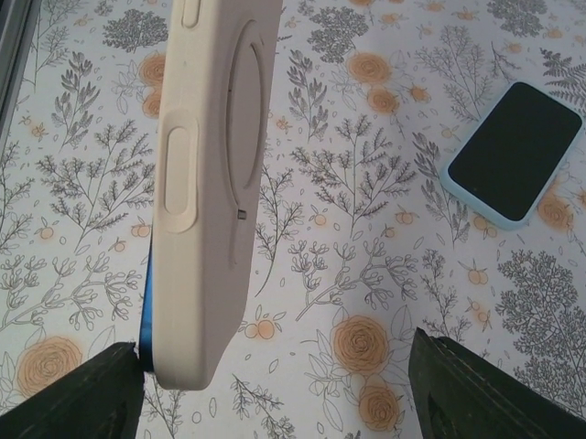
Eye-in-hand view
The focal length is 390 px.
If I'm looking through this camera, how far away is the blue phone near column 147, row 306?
The blue phone near column 147, row 306 sits about 3.4 in away.
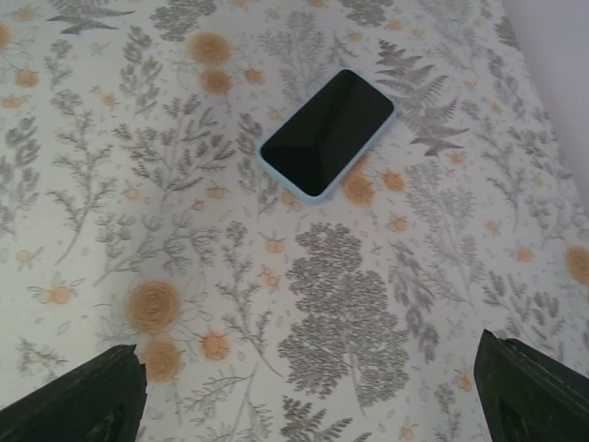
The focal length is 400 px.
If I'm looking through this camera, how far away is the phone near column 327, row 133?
The phone near column 327, row 133 sits about 14.7 in away.
